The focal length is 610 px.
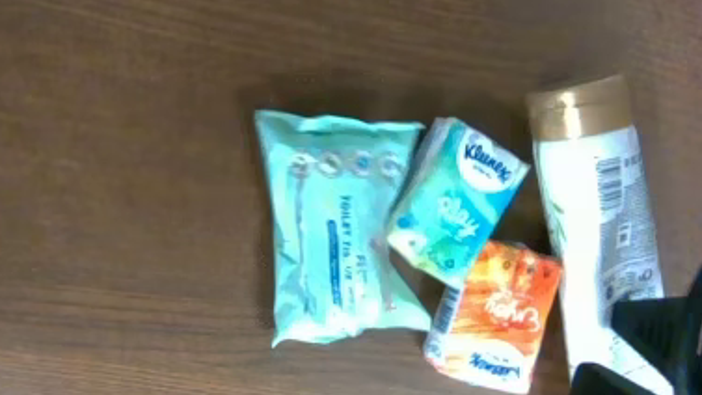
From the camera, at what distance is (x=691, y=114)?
0.384 metres

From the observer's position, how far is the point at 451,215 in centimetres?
31.6

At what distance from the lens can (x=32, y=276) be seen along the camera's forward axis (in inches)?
11.68

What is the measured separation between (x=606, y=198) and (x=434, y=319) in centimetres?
10.8

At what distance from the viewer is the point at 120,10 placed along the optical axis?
0.985 ft

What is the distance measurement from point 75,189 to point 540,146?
0.807ft

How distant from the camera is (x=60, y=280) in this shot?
0.300 m

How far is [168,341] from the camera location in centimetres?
31.6

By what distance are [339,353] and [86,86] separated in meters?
0.198

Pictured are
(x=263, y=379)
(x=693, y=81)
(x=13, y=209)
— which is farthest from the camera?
(x=693, y=81)

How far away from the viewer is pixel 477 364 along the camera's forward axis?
1.086 feet

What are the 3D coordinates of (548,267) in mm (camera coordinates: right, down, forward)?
(102, 37, 336)

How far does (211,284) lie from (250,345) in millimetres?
40

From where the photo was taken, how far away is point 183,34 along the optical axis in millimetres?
309

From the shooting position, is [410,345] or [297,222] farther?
[410,345]

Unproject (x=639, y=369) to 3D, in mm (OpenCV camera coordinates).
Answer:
(150, 90, 340)

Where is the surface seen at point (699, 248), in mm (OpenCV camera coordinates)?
(206, 30, 391)

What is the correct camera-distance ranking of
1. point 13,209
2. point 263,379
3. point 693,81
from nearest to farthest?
point 13,209 → point 263,379 → point 693,81

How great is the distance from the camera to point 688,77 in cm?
38.2

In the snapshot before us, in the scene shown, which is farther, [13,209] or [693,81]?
[693,81]

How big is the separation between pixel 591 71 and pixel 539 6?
49 mm

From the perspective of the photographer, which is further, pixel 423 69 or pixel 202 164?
pixel 423 69

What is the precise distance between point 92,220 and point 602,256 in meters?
0.268
